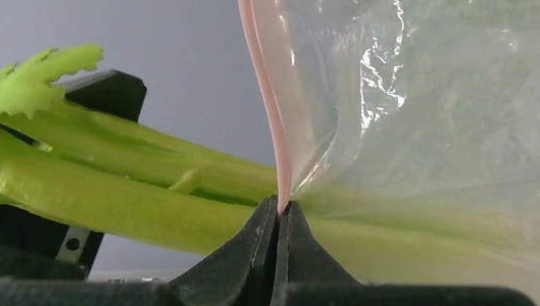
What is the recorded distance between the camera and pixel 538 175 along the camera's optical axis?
0.359 metres

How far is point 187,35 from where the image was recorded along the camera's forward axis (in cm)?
59.1

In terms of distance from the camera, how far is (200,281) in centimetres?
8.0

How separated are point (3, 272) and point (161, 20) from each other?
44.0cm

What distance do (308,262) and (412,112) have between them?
0.336 m

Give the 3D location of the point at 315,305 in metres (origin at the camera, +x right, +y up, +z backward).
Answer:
(0.003, -0.011, -0.033)

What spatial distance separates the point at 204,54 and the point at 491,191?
405 millimetres

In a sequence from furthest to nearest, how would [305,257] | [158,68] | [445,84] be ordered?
[158,68]
[445,84]
[305,257]

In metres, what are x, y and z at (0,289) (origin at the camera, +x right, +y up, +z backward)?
(-0.021, -0.010, -0.035)

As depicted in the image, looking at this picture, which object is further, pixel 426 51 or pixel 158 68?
pixel 158 68

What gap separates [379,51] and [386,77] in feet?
0.079

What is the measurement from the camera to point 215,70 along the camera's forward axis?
0.627 metres

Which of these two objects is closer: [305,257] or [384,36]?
[305,257]

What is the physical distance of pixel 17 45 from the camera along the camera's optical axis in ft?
1.783

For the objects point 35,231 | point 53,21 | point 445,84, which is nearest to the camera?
point 35,231

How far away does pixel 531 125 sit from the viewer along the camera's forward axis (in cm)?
36.5

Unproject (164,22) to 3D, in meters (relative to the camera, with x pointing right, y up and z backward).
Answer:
(-0.133, 0.166, -0.574)

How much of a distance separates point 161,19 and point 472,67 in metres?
0.380

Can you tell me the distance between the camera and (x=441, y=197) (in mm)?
388

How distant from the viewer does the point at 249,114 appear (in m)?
0.679

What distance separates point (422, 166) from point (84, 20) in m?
0.429

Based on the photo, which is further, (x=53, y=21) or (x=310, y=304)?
(x=53, y=21)

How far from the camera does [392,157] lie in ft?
1.285
